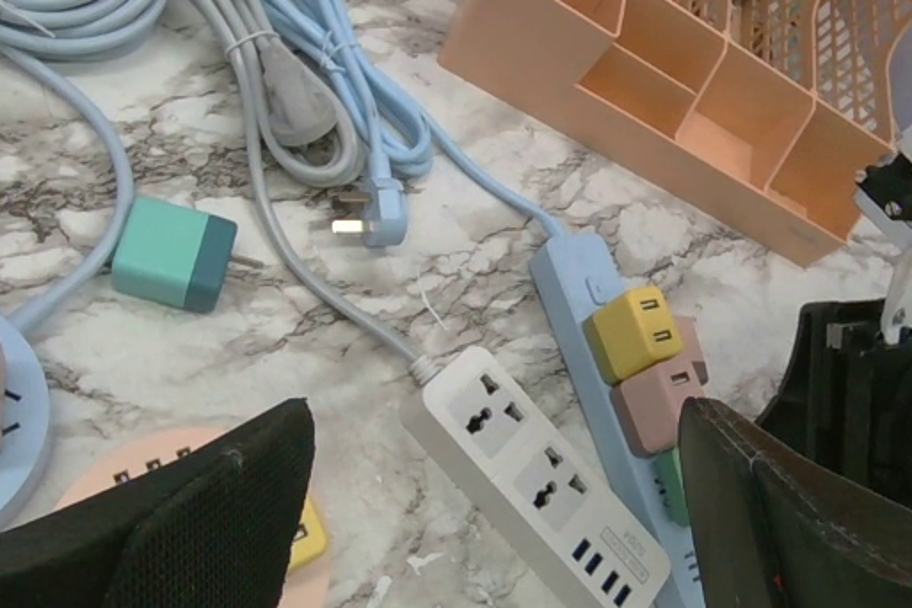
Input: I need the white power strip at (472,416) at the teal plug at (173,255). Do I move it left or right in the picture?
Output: left
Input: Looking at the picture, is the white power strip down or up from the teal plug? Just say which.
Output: down
